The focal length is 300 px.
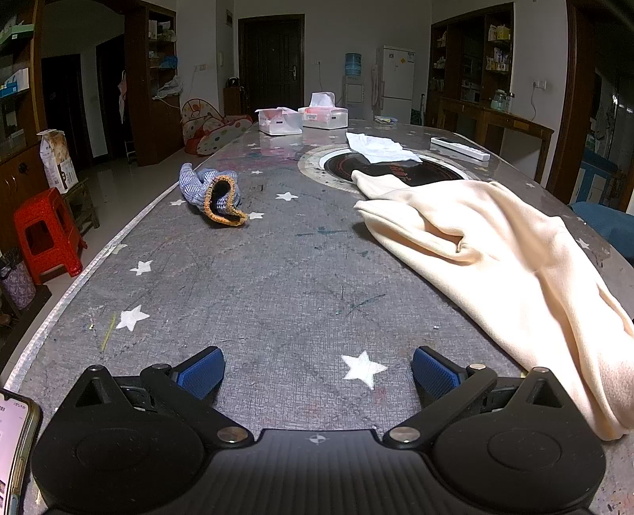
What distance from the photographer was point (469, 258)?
0.209 meters

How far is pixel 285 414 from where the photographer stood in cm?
13.3

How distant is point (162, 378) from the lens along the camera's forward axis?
0.084 metres

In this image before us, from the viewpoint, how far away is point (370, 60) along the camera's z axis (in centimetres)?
365.8

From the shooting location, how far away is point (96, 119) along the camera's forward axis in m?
2.999

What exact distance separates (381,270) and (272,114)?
61.8 cm

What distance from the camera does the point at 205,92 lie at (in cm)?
322.6

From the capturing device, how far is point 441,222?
0.233 meters

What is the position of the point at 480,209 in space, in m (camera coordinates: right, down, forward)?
(0.155, -0.066, 0.247)

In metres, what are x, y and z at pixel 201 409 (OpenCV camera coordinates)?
(-0.032, 0.036, 0.070)

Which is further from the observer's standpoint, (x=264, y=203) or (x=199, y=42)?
(x=199, y=42)

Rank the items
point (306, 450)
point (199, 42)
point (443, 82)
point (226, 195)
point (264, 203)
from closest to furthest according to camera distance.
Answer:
point (306, 450), point (226, 195), point (264, 203), point (199, 42), point (443, 82)

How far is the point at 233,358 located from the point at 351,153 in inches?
18.64

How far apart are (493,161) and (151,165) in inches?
143.18

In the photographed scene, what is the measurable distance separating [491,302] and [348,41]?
197.08 inches

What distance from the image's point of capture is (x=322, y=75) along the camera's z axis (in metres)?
3.876

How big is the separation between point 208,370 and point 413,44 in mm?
5277

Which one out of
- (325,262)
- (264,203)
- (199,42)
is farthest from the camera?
(199,42)

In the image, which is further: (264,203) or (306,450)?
(264,203)

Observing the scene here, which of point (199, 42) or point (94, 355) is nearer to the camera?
point (94, 355)

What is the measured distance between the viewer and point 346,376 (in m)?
0.151

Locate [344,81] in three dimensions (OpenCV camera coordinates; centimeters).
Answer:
(40.0, -312.1, 388.9)

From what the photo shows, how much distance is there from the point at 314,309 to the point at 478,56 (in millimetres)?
4132
